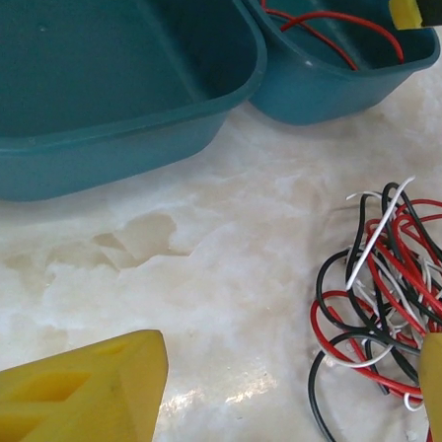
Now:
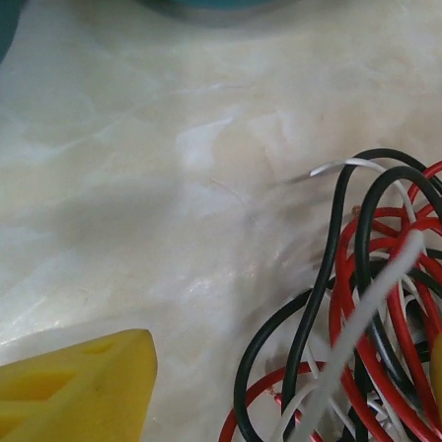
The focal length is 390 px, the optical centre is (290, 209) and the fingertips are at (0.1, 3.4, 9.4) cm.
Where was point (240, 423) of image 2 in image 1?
[321, 304]
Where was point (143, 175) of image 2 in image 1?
[261, 194]
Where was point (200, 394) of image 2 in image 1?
[290, 301]
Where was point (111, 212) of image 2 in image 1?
[248, 209]
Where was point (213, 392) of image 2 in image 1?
[296, 302]
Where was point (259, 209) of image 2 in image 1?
[315, 218]
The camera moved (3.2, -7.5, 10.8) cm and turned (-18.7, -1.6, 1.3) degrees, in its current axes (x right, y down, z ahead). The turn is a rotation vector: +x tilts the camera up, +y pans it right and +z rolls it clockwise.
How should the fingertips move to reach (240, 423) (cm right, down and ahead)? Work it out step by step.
Same point in image 1: (321, 304)
Lens distortion: small
With the camera's turn undone = (321, 304) rotated by (18.7, 1.6, -1.3) degrees = (332, 174)
Disparity in y = 174 - 423 = -249 px
Pixels from centre = 174 - 209 = -35 px
Depth = (focal length × move down - pixels from centre × move ahead) / disparity = (390 × (-7.5) - (-35) × 10.8) / (-249) = (-2925 - (-378)) / (-249) = -2547 / (-249) = 10.2 cm
Right of the camera = (x - centre x) × depth / focal length = (240 - 290) × 10.2 / 390 = -1.3 cm
Down from the camera = (y - centre y) × depth / focal length = (423 - 209) × 10.2 / 390 = 5.6 cm
Offset = (right, down, depth) - fingertips = (-1.3, 5.6, 10.2) - (0.1, 3.4, 9.4) = (-1.4, 2.2, 0.8) cm
Between the fingers? no
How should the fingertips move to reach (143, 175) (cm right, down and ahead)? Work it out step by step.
Same point in image 1: (261, 194)
Lens distortion: small
With the camera's turn undone = (261, 194) rotated by (18.7, 1.6, -1.3) degrees = (269, 61)
Disparity in x = 269 - 143 = 126 px
Pixels from centre = 269 - 290 = -21 px
Depth = (focal length × move right - pixels from centre × move ahead) / disparity = (390 × 3.2 - (-21) × 10.8) / 126 = (1248 - (-226.8)) / 126 = 1474.8 / 126 = 11.7 cm
Right of the camera = (x - centre x) × depth / focal length = (143 - 290) × 11.7 / 390 = -4.4 cm
Down from the camera = (y - centre y) × depth / focal length = (175 - 209) × 11.7 / 390 = -1.0 cm
Offset = (right, down, depth) - fingertips = (-4.4, -1.0, 11.7) - (0.1, 3.4, 9.4) = (-4.5, -4.4, 2.3) cm
Between the fingers? no
